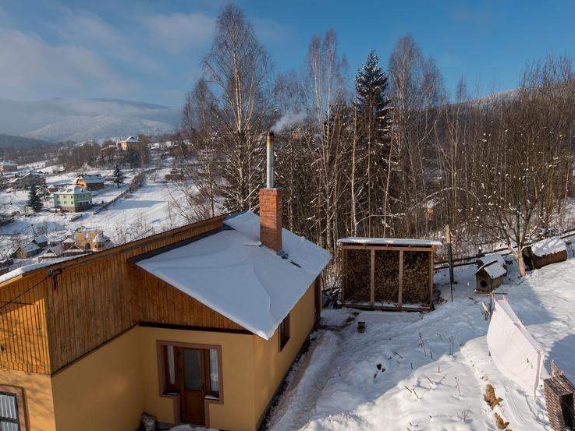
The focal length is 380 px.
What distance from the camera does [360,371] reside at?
31.3 ft

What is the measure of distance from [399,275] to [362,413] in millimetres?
6364

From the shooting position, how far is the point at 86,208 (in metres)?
49.8

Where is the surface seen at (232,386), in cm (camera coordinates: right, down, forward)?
(-100, 335, 790)

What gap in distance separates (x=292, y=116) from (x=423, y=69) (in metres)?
9.03

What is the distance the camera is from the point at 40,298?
6.25 m

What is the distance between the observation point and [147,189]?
5668cm

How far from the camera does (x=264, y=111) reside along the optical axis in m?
17.2

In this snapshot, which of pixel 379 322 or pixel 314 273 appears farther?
pixel 379 322

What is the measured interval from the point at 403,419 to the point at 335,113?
50.1 feet

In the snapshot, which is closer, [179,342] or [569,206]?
[179,342]

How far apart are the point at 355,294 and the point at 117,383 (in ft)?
30.4

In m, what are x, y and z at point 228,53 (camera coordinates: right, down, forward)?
(-2.33, -6.86, 16.28)

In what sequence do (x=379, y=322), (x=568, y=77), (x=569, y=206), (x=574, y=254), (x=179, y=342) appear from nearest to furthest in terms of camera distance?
1. (x=179, y=342)
2. (x=379, y=322)
3. (x=574, y=254)
4. (x=568, y=77)
5. (x=569, y=206)

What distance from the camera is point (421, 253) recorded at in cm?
1424

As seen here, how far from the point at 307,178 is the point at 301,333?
12802 mm

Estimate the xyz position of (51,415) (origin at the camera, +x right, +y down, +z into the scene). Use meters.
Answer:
(-3.51, 3.02, 6.48)

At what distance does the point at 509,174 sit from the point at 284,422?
528 inches

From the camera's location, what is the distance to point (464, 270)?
16.9m

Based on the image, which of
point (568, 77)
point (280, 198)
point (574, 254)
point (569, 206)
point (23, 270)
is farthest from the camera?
point (569, 206)

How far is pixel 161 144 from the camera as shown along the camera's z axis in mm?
78253

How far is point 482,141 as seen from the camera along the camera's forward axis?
17.8 meters

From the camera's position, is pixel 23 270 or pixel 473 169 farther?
pixel 473 169
